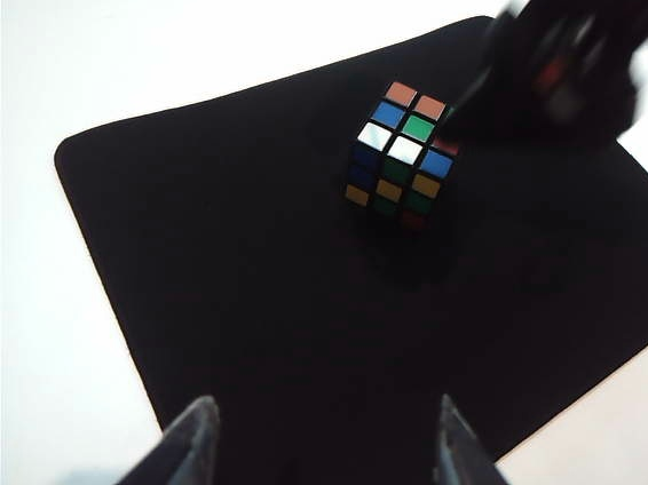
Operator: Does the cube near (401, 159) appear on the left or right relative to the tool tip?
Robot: right
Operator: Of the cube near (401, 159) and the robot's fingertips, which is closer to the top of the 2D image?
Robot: the cube near (401, 159)
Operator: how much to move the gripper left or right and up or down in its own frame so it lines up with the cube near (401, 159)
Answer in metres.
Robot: right by 0.021, down by 0.034
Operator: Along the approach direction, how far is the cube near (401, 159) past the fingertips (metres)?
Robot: 0.200
